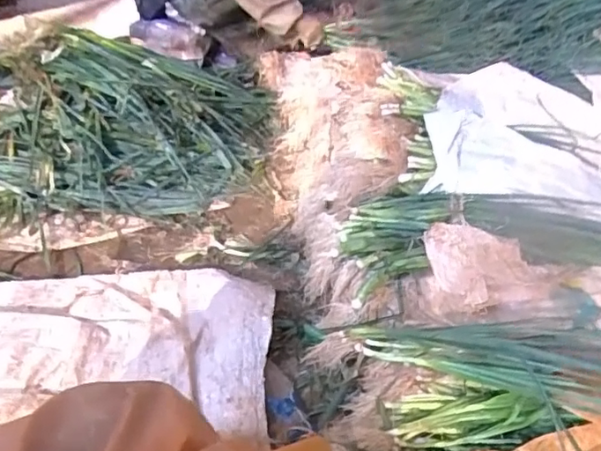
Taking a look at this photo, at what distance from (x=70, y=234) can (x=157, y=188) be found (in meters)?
0.23

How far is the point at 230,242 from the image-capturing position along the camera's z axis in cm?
131.3

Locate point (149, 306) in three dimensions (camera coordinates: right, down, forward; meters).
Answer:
(-0.301, 0.163, 1.131)

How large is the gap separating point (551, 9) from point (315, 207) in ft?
5.75

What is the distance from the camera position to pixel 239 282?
3.835ft

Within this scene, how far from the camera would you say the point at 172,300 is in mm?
1135

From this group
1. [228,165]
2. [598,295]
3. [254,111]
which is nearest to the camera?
[598,295]

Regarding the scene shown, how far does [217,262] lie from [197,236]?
9.6 centimetres

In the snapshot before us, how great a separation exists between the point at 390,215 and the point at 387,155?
0.14 meters

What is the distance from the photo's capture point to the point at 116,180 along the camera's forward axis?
1.37m

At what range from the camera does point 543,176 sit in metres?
1.16

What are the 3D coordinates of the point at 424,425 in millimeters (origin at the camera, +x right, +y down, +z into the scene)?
(198, 320, 874)

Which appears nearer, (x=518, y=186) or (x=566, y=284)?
(x=566, y=284)

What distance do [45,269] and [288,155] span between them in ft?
2.25

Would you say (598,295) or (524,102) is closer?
(598,295)

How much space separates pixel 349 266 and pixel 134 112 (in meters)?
0.74

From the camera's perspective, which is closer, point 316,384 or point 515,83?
point 316,384

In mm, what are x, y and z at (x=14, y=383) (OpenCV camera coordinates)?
(-470, 261, 945)

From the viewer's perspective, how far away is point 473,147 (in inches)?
47.32

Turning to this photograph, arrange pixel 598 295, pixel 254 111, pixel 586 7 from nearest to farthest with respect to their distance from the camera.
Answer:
pixel 598 295 < pixel 254 111 < pixel 586 7

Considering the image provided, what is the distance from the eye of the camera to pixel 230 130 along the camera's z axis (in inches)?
66.02

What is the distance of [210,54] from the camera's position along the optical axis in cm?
203.8

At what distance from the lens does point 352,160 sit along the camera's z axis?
3.967 feet
